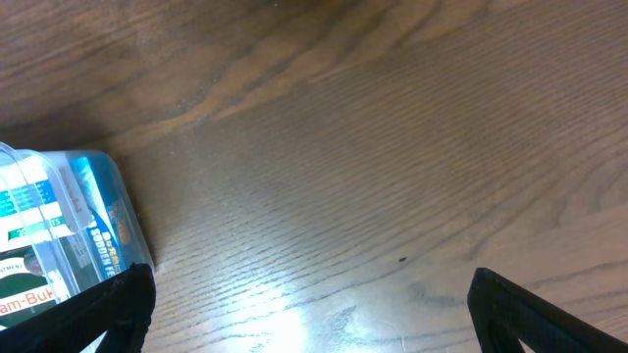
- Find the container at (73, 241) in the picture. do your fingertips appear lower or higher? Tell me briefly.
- The fingertips are lower in the picture.
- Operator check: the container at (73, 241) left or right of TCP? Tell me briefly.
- From what I can see, left.
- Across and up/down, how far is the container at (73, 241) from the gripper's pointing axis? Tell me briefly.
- Shift 15 cm left and 5 cm down.
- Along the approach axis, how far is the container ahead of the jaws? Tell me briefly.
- 9 cm along the approach axis.
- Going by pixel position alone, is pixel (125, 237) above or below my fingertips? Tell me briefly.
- Pixel (125, 237) appears above the fingertips in the picture.
